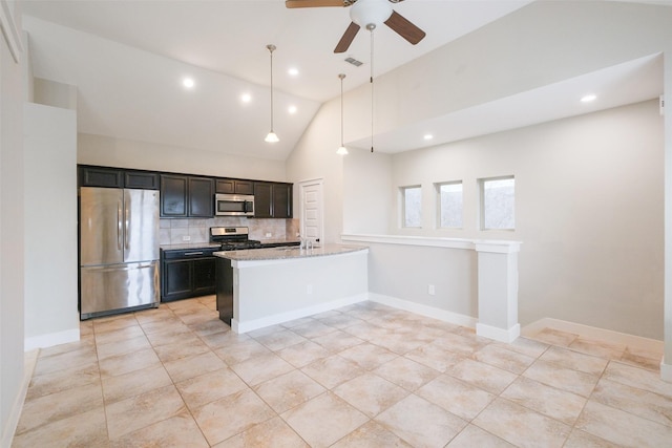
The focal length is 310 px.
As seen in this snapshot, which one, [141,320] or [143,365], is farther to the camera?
[141,320]

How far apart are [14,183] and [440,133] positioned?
4.95 metres

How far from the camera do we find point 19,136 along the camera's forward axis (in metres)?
2.37

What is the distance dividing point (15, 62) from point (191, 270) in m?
3.69

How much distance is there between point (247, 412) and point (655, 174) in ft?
16.1

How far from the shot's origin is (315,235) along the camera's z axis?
6.33m

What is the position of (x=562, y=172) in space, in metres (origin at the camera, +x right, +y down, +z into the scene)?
(3.09, -0.70, 4.25)

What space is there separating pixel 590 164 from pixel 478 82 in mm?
1865

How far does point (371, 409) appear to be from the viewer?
2.29 m

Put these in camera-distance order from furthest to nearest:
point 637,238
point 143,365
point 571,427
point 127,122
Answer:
point 127,122, point 637,238, point 143,365, point 571,427

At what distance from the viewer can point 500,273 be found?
3.55m

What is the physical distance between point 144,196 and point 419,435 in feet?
15.6

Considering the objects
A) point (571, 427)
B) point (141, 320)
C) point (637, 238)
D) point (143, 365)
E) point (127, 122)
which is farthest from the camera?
point (127, 122)

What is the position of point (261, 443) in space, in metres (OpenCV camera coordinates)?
(-0.46, 1.38, 1.95)

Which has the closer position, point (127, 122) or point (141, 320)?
point (141, 320)

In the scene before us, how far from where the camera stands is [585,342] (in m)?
3.75

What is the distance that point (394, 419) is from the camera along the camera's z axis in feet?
7.18

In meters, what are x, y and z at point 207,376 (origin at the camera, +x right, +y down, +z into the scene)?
(-1.15, 1.37, 2.79)

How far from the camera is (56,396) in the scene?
2.49 meters

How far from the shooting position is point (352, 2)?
2387 mm

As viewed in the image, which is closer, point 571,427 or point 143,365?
point 571,427

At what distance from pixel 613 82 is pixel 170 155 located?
654cm

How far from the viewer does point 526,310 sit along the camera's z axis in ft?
15.4
